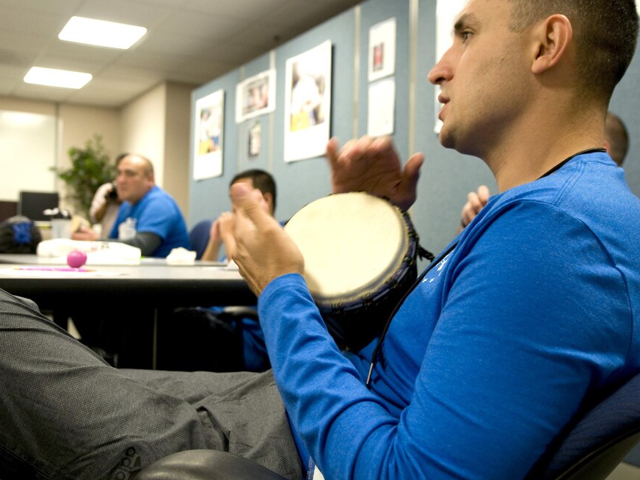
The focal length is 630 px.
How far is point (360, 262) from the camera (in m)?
0.910
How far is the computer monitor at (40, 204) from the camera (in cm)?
533.4
